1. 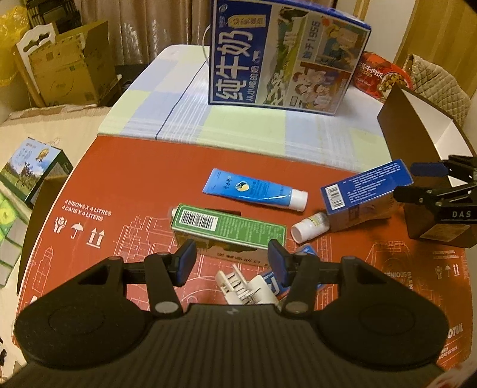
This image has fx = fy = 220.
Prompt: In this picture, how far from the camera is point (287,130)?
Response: 393 mm

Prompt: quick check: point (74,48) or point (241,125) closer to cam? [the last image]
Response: Point (241,125)

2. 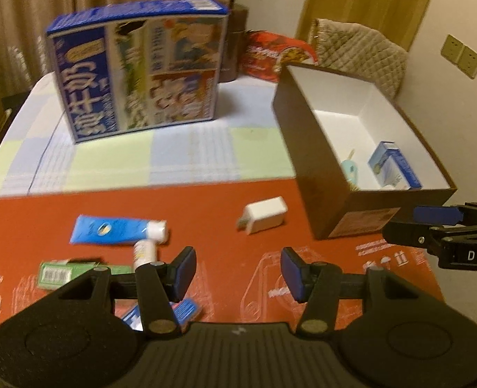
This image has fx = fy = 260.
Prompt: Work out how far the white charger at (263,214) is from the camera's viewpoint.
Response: 335 mm

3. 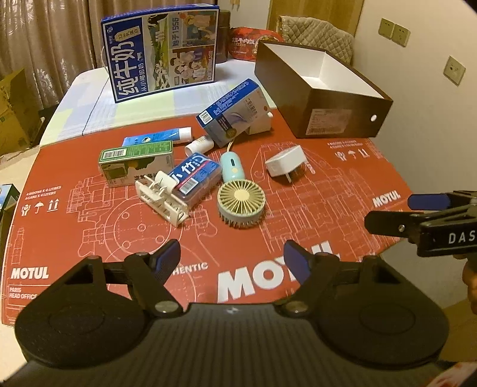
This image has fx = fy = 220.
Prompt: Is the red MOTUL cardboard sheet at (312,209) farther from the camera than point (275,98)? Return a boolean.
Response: False

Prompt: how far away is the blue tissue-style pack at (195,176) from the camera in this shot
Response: 311 mm

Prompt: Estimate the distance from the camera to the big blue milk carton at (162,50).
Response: 434 mm

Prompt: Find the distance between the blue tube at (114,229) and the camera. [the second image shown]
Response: 318 mm

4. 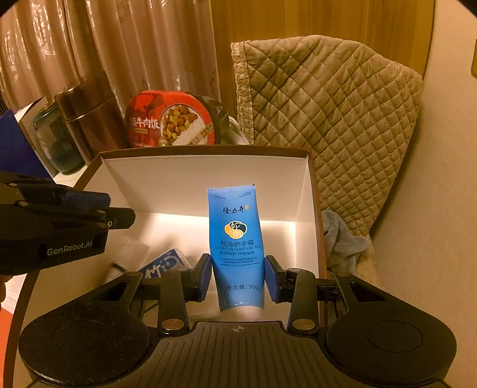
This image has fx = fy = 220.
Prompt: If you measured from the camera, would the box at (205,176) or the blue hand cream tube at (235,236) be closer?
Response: The blue hand cream tube

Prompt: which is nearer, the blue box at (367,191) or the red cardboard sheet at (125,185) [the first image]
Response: The blue box

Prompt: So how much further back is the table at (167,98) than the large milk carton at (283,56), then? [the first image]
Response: 93 mm

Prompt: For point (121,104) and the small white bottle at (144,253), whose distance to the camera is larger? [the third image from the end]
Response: Point (121,104)

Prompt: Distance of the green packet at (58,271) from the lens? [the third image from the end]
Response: 222 mm

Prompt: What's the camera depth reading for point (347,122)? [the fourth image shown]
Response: 388 mm

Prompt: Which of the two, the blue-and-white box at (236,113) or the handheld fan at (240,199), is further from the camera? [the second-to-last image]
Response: The blue-and-white box

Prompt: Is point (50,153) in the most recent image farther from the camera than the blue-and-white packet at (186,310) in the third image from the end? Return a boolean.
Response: True

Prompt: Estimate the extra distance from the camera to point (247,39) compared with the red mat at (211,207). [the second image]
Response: 202 mm

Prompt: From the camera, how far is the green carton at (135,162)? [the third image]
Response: 298 mm

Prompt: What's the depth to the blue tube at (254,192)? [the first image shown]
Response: 298 mm

